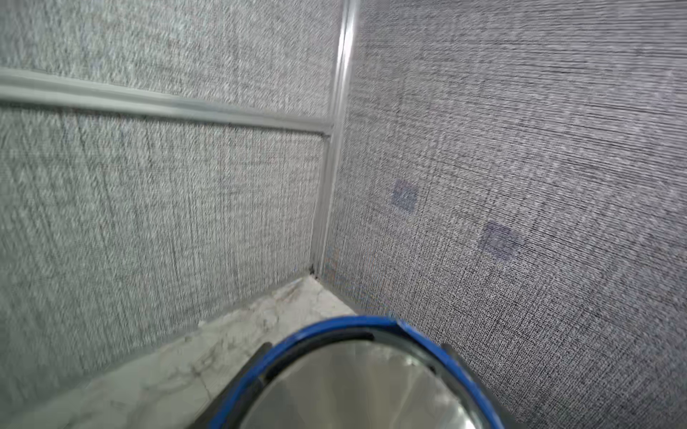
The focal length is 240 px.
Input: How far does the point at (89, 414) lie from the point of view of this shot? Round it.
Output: 39 centimeters
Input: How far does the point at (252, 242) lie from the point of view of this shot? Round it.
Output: 67 centimeters
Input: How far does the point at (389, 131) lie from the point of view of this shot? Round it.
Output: 61 centimeters
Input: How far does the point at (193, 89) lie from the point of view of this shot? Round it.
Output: 45 centimeters
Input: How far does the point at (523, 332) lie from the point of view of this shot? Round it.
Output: 51 centimeters
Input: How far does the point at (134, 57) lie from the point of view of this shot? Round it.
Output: 37 centimeters
